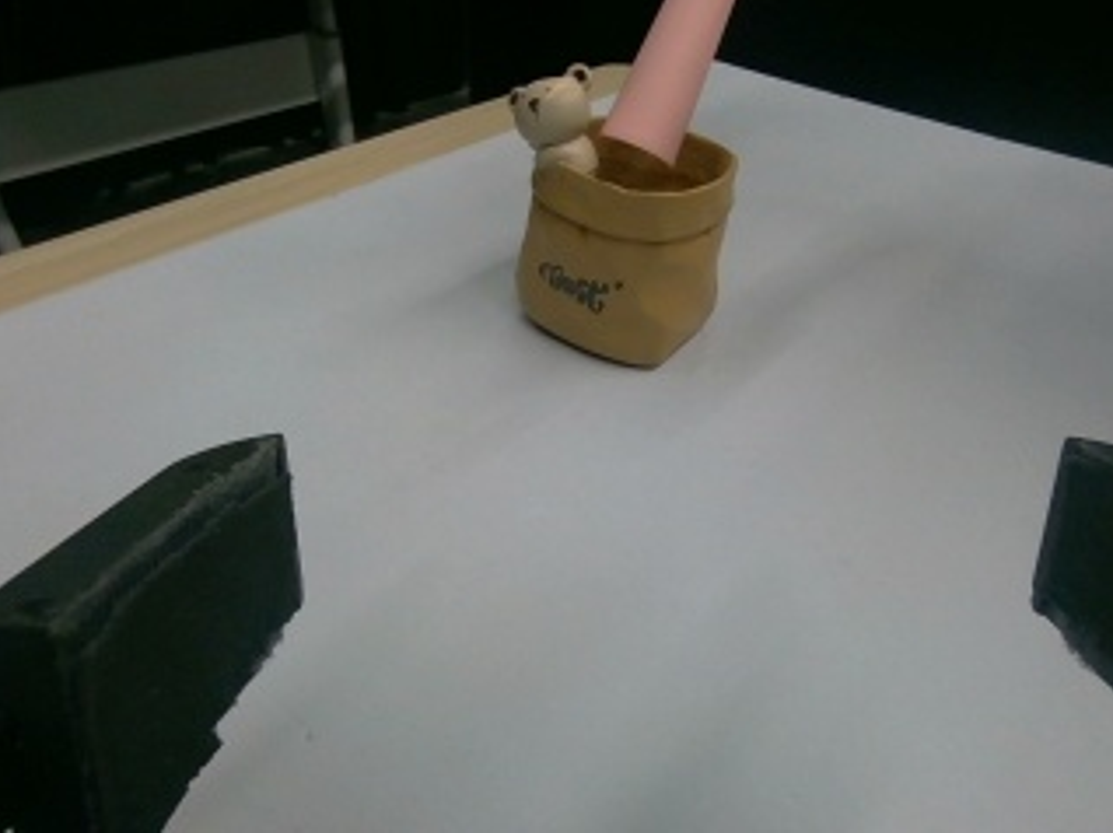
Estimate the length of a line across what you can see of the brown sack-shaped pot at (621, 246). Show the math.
Actual span ≈ 7.3 cm
Edge pixels: (531, 230), (714, 258)
Apparent span = √((714 - 531)² + (258 - 230)²) = 185 px
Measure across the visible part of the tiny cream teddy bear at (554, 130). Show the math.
Actual span ≈ 2.9 cm
Edge pixels: (550, 77), (557, 161)
Apparent span = √((557 - 550)² + (161 - 77)²) = 84 px
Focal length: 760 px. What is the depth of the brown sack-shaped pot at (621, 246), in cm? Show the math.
Depth = focal length · actual span / apparent span = 760 · 7.3 / 185 = 30.0 cm
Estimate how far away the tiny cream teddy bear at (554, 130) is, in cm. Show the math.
Depth = focal length · actual span / apparent span = 760 · 2.9 / 84 = 26.2 cm
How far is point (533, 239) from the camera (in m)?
0.304
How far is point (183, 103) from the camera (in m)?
1.567
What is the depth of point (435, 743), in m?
0.192
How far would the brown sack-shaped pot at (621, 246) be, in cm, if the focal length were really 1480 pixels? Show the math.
Depth = focal length · actual span / apparent span = 1480 · 7.3 / 185 = 58.4 cm
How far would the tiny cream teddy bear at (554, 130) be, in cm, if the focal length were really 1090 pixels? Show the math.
Depth = focal length · actual span / apparent span = 1090 · 2.9 / 84 = 37.6 cm
